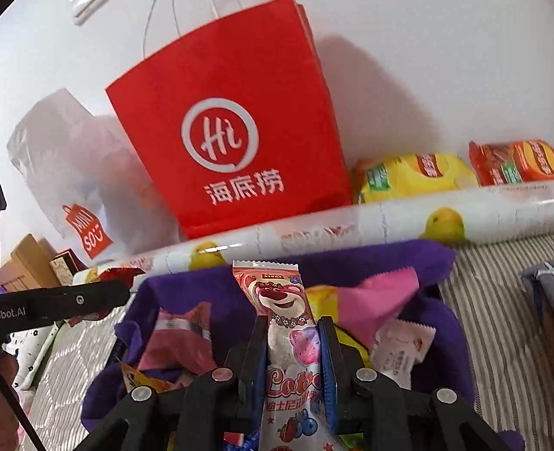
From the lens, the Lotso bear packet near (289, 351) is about 9.6 cm away.
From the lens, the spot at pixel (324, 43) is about 29.3 cm away.
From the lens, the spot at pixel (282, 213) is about 30.6 cm away.
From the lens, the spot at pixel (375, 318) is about 14.5 cm away.
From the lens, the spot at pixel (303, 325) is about 10.6 cm away.
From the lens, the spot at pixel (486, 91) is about 26.6 cm away.
